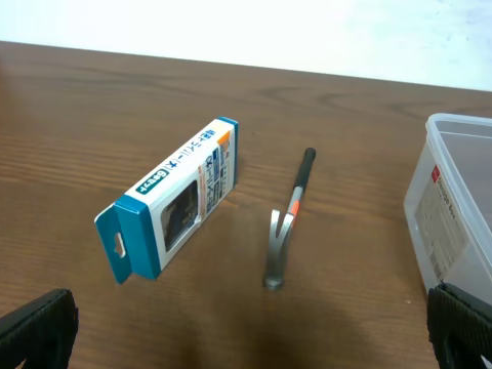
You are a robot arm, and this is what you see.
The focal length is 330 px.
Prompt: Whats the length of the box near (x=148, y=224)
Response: 14.6cm.

